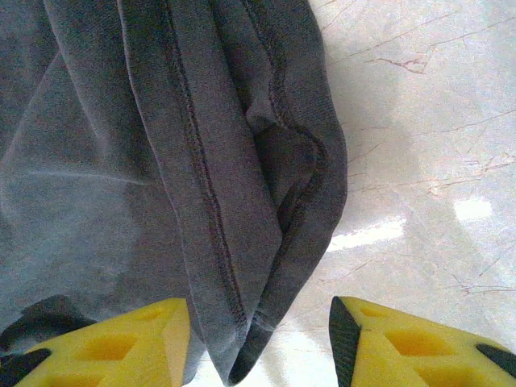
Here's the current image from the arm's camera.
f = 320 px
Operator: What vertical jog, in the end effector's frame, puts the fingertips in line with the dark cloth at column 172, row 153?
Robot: up by 29 mm
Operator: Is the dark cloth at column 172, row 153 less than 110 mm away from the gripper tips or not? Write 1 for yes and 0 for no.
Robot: 1
